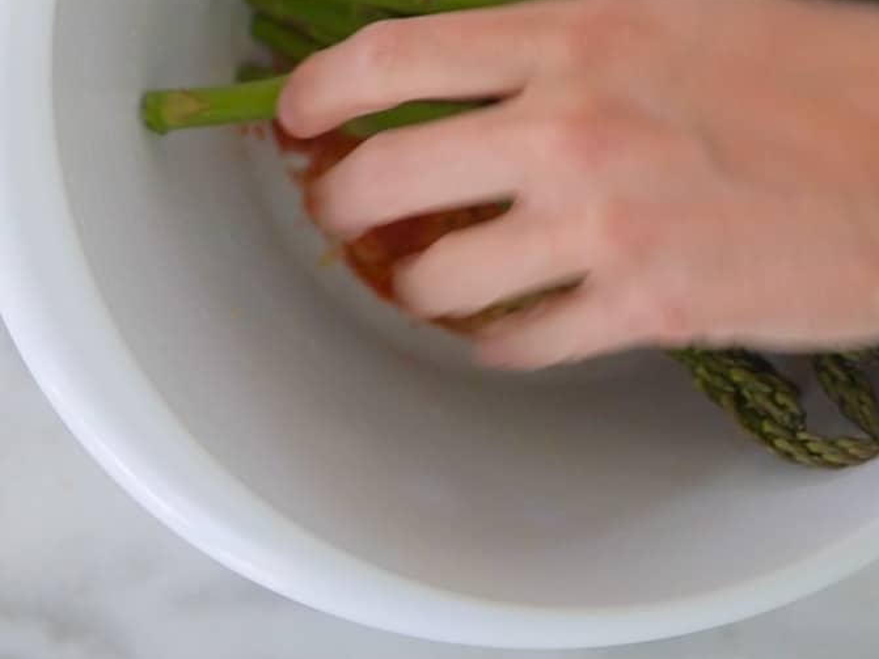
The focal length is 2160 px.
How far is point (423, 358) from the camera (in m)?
0.572
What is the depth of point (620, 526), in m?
0.503
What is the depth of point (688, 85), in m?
0.419
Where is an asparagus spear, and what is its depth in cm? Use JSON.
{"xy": [265, 106], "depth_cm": 51.4}
